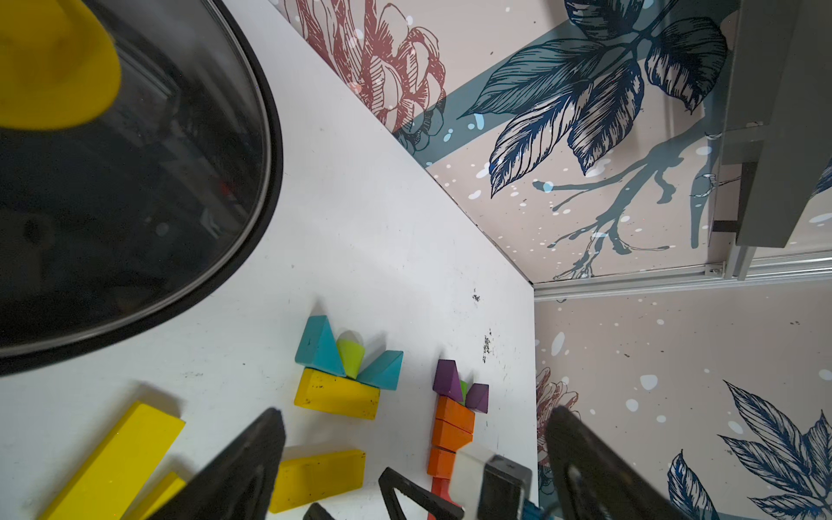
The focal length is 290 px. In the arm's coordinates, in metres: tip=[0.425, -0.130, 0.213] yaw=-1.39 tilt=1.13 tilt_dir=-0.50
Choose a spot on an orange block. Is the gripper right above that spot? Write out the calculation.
Orange block: at (452, 412)
Spot straight below the gripper: (195, 385)
Error right in the image ≈ 0.319 m
Error up in the image ≈ -0.055 m
Image right, in the arm's axes = (cos(yaw), sin(yaw)) = (cos(-1.39), sin(-1.39)) = (0.180, -0.984)
Image up, in the arm's axes = (-sin(yaw), cos(yaw)) = (0.984, 0.180)
Move = error right × image right + error up × image up = 0.319 × (0.180, -0.984) + (-0.055) × (0.984, 0.180) = (0.003, -0.324) m
New position = tip + move = (0.425, -0.130) + (0.003, -0.324) = (0.428, -0.454) m
Distance to move = √(0.003² + (-0.324)²) = 0.324 m
Lined up (within 0.02 m)? 0.324 ≥ 0.02, so no
